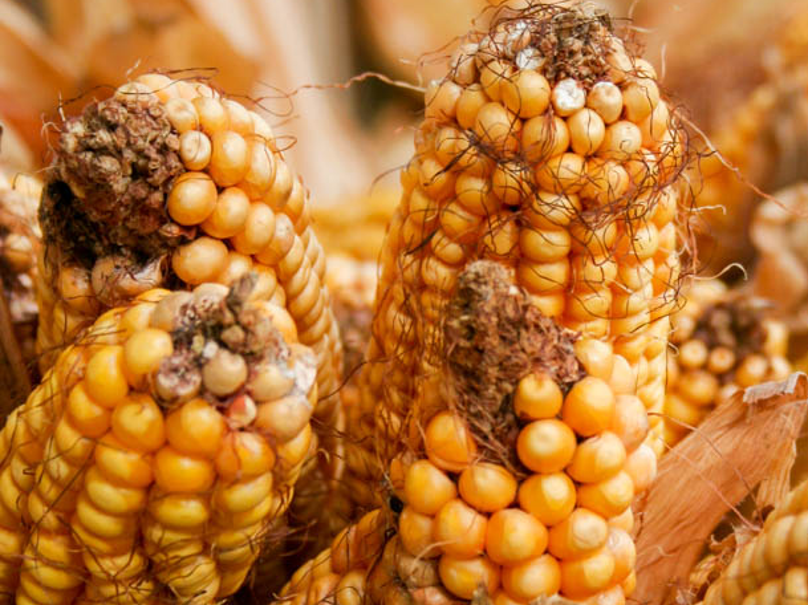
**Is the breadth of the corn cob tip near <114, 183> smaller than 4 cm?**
Yes.

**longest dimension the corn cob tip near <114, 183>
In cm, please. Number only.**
2.7

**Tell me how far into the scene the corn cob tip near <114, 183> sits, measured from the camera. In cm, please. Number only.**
29.6

